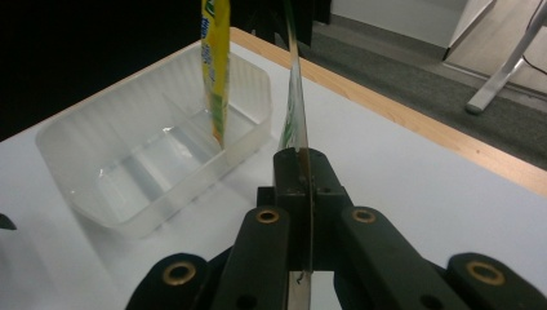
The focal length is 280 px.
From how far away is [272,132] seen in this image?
39.1 centimetres

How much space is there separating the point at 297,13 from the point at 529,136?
118.6cm

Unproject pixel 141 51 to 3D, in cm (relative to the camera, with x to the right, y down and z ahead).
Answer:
(-57.7, -45.3, 122.1)

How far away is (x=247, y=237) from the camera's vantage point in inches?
2.47

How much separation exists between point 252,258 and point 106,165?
376 millimetres

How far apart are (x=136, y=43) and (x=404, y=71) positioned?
134.7 centimetres

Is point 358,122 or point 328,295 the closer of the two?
point 328,295

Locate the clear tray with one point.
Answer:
[116, 194]

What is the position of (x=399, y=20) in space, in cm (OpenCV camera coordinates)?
(71.9, -76.6, 158.6)

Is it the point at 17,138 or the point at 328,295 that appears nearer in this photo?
the point at 328,295

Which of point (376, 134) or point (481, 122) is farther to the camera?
point (481, 122)

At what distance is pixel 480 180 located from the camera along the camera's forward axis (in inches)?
12.52

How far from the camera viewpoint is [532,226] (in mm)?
280

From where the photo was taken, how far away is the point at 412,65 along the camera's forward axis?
156.4 cm

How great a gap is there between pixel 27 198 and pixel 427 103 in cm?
149.4

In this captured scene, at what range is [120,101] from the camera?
34.2 cm

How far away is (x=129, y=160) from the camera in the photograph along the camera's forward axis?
0.377 m

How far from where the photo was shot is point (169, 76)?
37.1 cm
